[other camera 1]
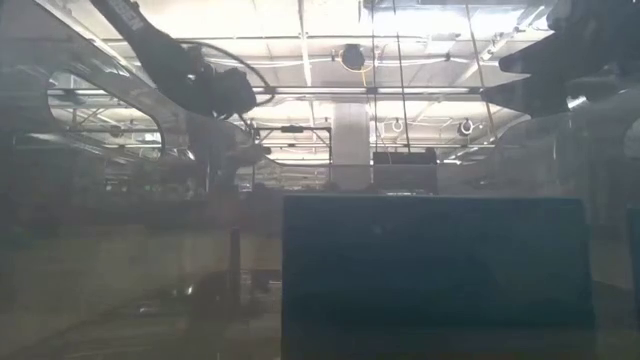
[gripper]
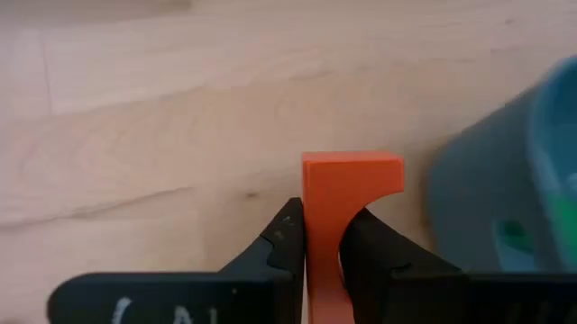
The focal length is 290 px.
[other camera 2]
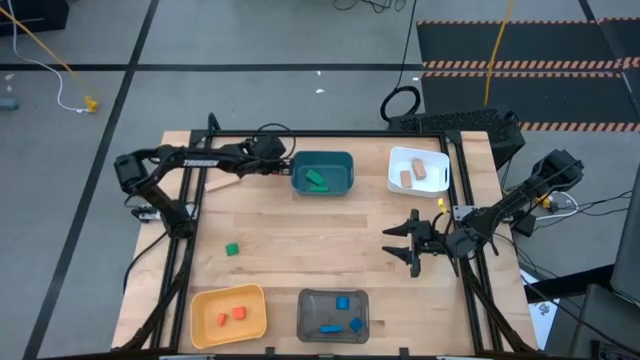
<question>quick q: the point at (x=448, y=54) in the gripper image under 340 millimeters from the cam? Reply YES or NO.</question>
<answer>YES</answer>
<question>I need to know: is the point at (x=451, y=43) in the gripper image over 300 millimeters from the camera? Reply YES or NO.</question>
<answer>NO</answer>
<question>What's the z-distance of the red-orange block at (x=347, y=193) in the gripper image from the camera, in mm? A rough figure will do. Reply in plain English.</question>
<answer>Around 79 millimeters.</answer>
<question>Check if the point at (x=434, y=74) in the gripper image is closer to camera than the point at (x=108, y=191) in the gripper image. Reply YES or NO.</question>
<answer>NO</answer>
